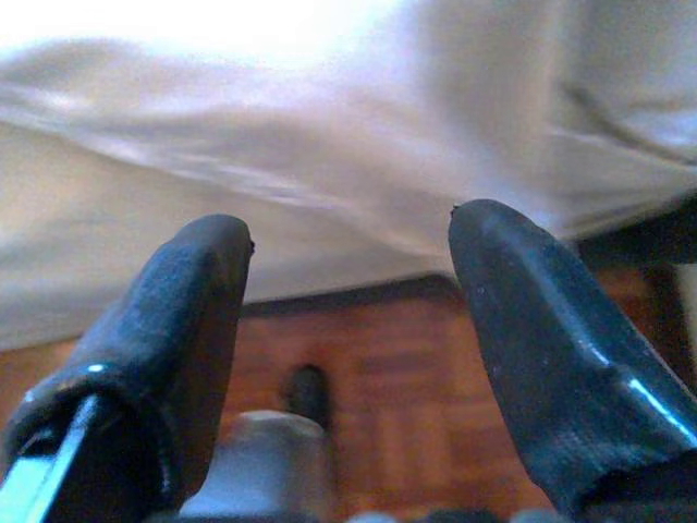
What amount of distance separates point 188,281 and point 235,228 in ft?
0.089

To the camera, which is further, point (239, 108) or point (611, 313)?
point (239, 108)

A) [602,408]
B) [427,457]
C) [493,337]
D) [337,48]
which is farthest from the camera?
[427,457]

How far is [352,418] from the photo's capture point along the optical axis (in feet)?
2.262

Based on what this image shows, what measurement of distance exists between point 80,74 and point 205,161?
53 mm

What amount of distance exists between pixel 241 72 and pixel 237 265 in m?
0.090

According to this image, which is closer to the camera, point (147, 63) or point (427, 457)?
point (147, 63)

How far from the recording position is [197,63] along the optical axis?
0.486 feet

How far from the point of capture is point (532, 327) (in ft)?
0.218

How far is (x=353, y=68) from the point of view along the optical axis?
149 mm

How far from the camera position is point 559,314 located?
0.061 metres

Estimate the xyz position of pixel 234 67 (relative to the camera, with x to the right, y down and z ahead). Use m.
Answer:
(-0.040, -0.065, 0.148)

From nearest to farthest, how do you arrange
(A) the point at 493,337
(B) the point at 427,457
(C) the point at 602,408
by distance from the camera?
(C) the point at 602,408
(A) the point at 493,337
(B) the point at 427,457

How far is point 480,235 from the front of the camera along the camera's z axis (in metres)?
0.084

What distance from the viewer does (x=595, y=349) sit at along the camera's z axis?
56 mm

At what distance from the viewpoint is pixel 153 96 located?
0.515 feet

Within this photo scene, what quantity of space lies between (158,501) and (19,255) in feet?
0.887

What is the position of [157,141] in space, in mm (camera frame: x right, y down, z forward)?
(-78, -47, 176)

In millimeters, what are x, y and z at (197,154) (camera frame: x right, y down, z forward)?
(-63, -43, 179)

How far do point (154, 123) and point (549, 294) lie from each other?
0.157 meters

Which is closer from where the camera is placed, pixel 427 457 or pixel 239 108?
pixel 239 108

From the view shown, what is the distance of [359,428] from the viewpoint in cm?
69.0

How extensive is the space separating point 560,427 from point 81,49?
0.182 meters
